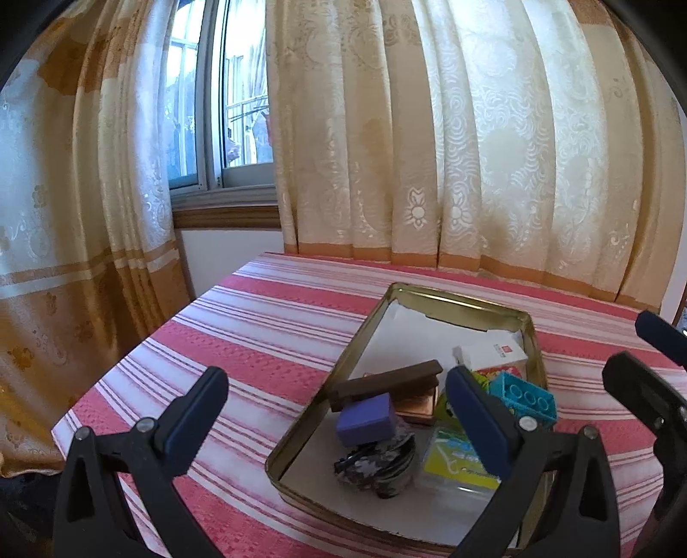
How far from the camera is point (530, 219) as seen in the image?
38.7cm

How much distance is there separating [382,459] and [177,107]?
3.306 ft

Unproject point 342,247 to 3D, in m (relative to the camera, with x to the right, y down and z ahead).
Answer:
(0.014, -0.099, 0.558)

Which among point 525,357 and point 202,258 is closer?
point 525,357

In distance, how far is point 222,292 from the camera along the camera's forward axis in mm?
441

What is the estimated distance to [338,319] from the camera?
0.37 metres

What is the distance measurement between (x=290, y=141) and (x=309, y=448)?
20.51 inches

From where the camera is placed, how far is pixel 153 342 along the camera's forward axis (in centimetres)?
31.3

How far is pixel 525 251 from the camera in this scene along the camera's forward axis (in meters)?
0.42

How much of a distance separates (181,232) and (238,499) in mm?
828

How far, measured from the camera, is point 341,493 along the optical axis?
0.15 meters

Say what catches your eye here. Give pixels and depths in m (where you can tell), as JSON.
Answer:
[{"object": "white box", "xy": [494, 354], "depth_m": 0.241}, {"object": "striped tablecloth", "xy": [258, 344], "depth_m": 0.321}, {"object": "copper box", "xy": [419, 406], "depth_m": 0.207}, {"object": "yellow-green packet", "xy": [455, 459], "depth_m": 0.147}, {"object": "window", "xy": [215, 107]}, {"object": "gold tin tray", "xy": [451, 296], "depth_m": 0.328}]

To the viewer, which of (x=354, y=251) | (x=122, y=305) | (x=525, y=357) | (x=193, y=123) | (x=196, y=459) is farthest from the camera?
(x=122, y=305)

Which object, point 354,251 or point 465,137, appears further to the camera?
point 354,251

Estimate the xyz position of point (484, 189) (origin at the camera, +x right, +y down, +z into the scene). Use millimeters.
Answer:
(292, -203, 427)

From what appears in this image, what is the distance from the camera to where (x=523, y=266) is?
43.6cm

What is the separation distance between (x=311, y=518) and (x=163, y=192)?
33.61 inches

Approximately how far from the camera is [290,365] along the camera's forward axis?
0.29 meters
